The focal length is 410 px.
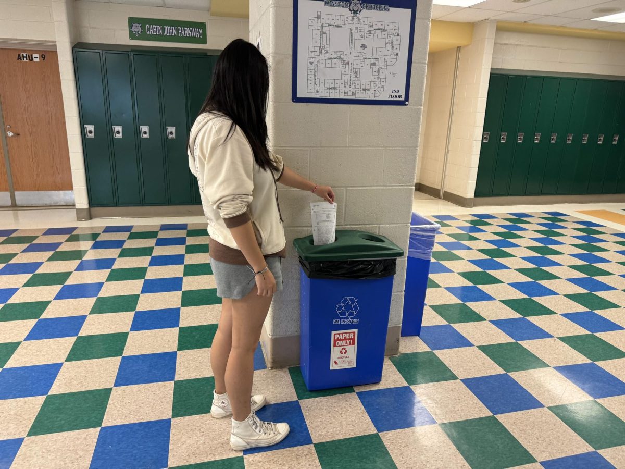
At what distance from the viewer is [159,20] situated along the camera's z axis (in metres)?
5.26

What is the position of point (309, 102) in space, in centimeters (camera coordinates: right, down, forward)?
(-2, -65, 205)

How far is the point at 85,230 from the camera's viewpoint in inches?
193

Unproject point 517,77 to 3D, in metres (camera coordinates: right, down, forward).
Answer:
(3.20, -2.44, 6.48)

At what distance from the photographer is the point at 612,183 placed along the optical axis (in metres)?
7.43

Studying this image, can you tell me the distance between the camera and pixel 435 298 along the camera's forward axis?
3.31 m

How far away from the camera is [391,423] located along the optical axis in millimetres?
1933

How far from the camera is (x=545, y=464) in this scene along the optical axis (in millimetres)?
1722

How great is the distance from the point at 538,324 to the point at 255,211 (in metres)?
2.39

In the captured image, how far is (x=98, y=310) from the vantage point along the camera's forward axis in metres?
2.95

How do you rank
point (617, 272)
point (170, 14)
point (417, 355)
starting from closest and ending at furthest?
point (417, 355)
point (617, 272)
point (170, 14)

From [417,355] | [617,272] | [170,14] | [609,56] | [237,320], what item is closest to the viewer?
[237,320]

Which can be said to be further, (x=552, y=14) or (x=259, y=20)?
(x=552, y=14)

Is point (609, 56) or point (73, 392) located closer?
point (73, 392)

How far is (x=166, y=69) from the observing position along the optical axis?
5.22 metres

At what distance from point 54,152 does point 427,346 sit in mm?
5730

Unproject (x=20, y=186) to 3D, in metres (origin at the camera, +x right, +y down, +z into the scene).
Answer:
(-4.14, -0.67, 5.87)

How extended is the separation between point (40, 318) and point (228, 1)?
3912 millimetres

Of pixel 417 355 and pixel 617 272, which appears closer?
pixel 417 355

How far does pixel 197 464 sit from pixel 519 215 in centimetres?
599

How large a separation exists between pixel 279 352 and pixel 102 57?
4.52 meters

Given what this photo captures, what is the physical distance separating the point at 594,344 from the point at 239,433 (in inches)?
92.1

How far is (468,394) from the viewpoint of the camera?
215cm
